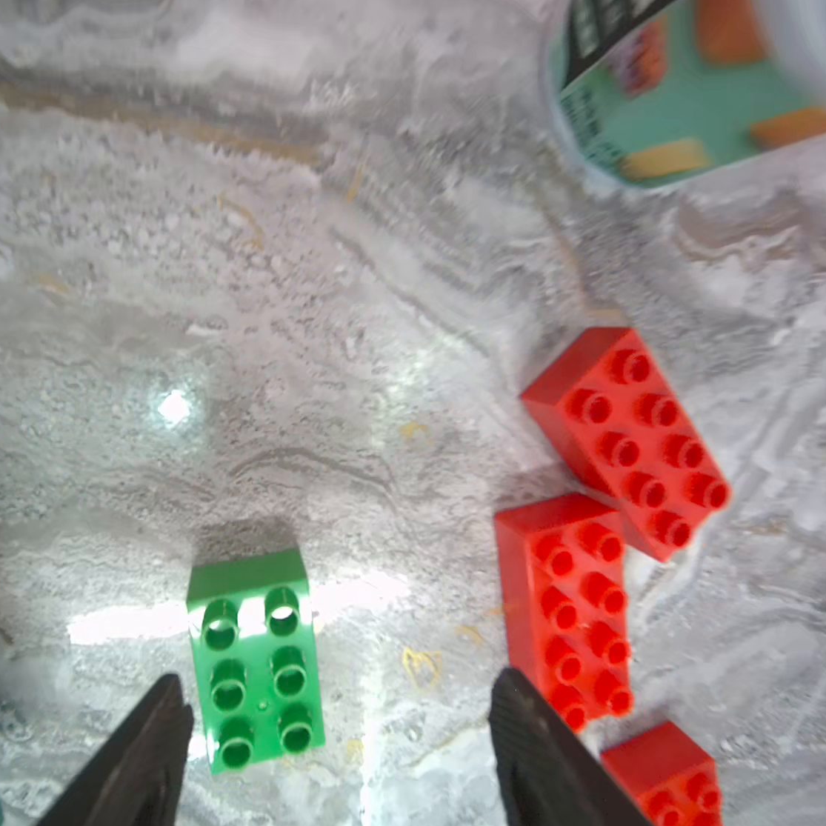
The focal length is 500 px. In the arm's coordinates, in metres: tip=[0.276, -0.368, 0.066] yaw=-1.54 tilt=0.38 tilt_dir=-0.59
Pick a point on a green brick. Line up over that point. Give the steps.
Green brick: pixel (251, 609)
Going straight down, the gripper lands at: (310, 590)
Error right in the image ≈ -0.015 m
Error up in the image ≈ -0.003 m
Image right, in the arm's axes = (cos(yaw), sin(yaw)) = (cos(-1.54), sin(-1.54)) = (0.031, -1.000)
Image up, in the arm's axes = (-sin(yaw), cos(yaw)) = (1.000, 0.031)
Move = error right * image right + error up * image up = -0.015 * (0.031, -1.000) + (-0.003) * (1.000, 0.031) = (-0.003, 0.015) m
New position = tip + move = (0.276, -0.368) + (-0.003, 0.015) = (0.273, -0.353) m
Distance to move = sqrt((-0.003)^2 + 0.015^2) = 0.015 m
Already lined up (within 0.02 m)? 0.015 < 0.02, so yes
